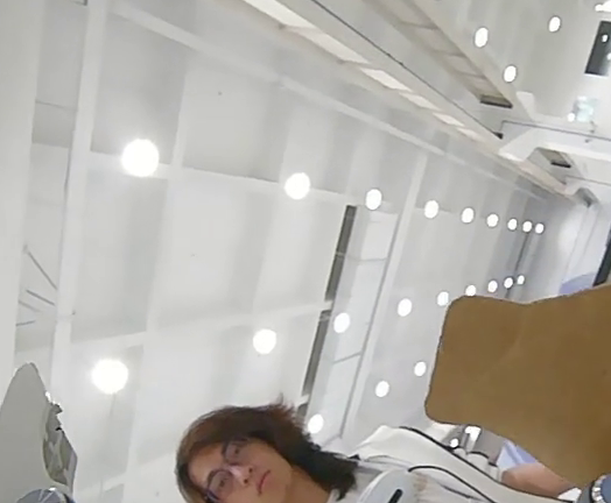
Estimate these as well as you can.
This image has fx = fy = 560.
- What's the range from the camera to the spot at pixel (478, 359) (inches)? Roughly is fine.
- The camera sees the spot at pixel (478, 359) at a depth of 6 in.
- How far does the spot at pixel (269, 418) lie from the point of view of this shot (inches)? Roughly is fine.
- The scene depth at the spot at pixel (269, 418) is 41 in.
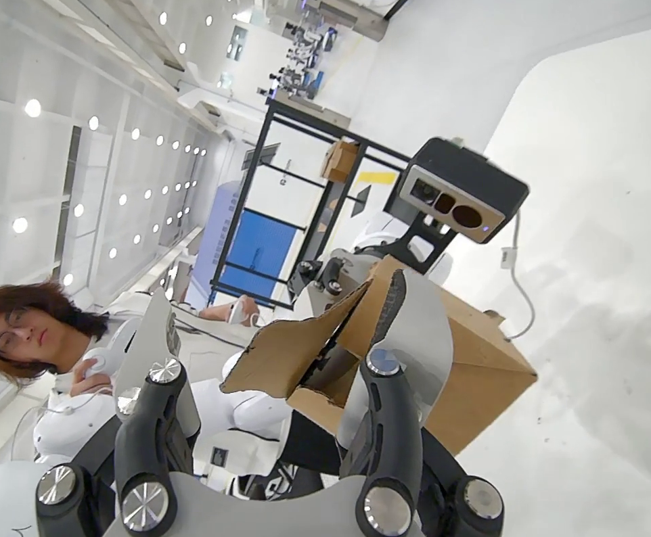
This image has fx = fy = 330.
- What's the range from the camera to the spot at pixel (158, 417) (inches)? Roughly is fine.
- The camera sees the spot at pixel (158, 417) at a depth of 3 in.
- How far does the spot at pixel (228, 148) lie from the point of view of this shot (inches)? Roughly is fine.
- The scene depth at the spot at pixel (228, 148) is 228 in.
